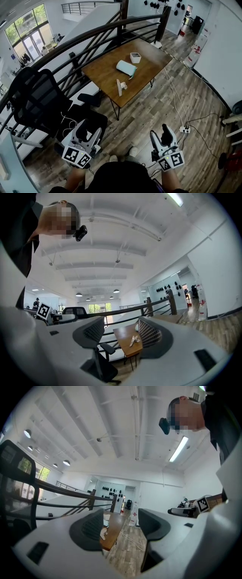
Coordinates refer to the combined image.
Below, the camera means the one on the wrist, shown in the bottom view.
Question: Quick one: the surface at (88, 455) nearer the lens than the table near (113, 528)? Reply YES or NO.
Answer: NO.

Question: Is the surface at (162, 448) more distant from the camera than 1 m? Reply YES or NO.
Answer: YES.

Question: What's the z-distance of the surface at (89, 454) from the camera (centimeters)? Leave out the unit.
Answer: 379.1

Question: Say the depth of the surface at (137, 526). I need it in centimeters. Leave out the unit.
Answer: 202.4

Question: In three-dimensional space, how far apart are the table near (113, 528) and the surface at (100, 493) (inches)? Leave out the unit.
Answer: 183.1

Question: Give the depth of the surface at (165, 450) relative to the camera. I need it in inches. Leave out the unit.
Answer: 79.5

